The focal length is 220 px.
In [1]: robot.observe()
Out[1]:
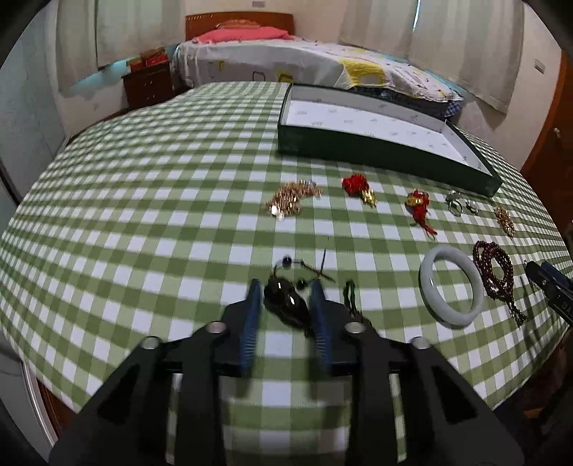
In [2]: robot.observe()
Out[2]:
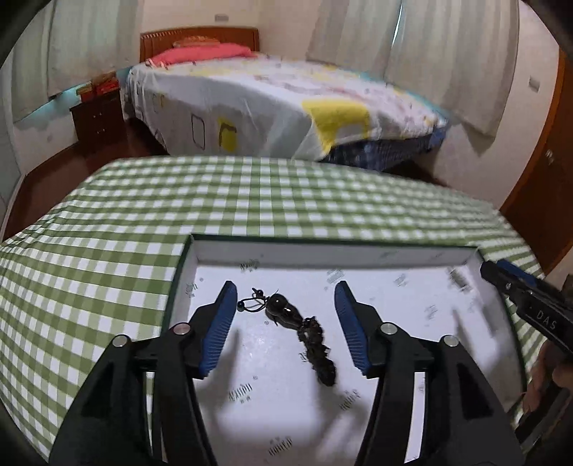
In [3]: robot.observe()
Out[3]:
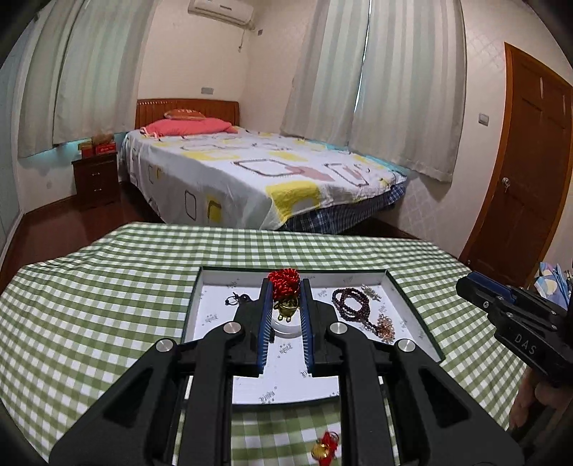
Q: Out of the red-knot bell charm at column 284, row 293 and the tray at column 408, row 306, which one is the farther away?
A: the tray
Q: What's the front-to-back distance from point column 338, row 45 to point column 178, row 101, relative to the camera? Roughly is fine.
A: 19in
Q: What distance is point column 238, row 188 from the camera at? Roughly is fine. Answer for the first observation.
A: 7in
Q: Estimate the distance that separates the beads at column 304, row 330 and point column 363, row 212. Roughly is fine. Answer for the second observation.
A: 8in
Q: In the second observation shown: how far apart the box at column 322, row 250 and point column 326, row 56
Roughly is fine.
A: 78in
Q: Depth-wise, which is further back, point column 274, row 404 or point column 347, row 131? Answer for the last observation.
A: point column 347, row 131
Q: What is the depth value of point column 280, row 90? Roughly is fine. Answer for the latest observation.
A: 83in
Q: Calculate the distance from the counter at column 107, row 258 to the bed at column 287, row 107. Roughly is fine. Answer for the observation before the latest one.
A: 14in
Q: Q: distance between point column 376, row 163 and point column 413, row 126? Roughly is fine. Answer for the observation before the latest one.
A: 16in
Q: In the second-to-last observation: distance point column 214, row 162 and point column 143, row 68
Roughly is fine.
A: 67in
